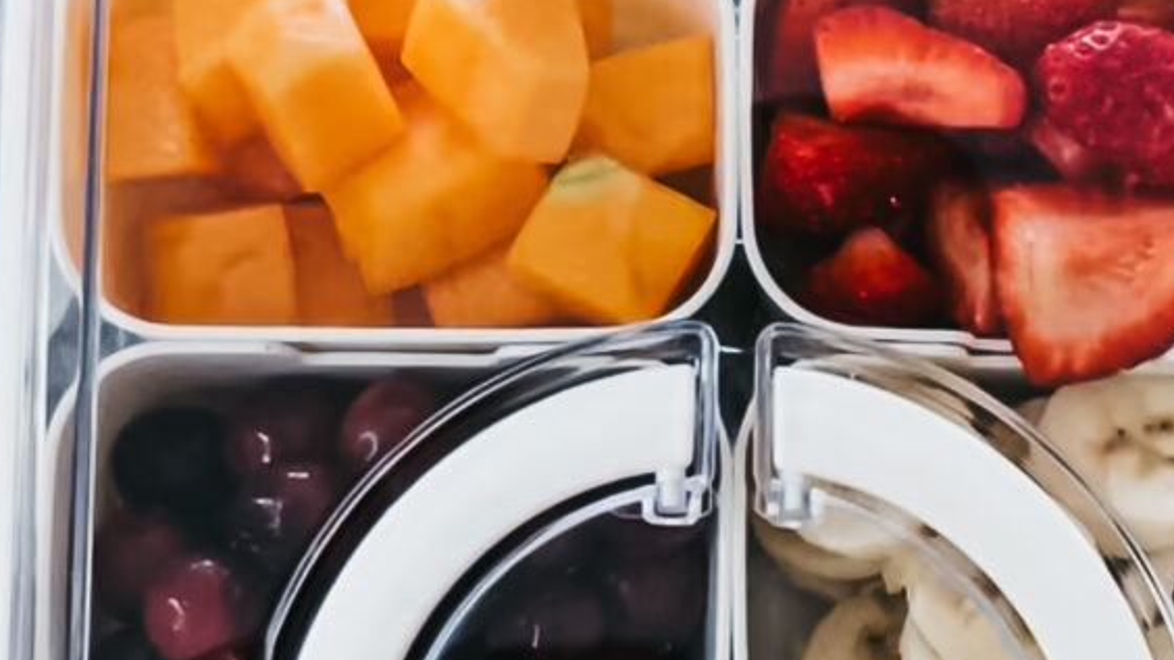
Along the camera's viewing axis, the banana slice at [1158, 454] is 46.6 centimetres out.
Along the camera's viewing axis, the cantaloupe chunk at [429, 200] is 45.2 centimetres out.
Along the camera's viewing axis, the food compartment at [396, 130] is 45.1 centimetres out.
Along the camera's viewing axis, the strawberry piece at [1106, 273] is 45.9 centimetres out.
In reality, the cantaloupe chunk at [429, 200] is 2.1 centimetres wide.
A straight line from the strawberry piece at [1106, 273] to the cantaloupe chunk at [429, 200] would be 10.0 centimetres long.
